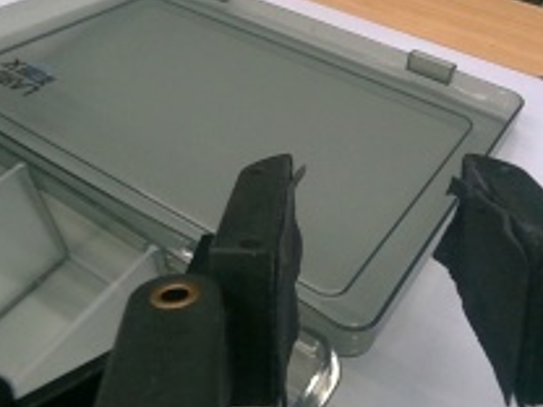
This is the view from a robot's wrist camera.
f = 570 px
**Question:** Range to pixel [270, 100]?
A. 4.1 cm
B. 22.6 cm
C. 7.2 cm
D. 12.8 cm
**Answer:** B

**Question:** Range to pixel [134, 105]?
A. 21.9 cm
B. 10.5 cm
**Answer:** A

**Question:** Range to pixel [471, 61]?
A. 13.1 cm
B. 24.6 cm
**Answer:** B

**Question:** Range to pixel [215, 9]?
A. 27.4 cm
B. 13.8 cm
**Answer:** A

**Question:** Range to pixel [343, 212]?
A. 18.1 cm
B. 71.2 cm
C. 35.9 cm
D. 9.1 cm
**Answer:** A

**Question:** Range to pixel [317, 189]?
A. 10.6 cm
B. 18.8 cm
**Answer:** B

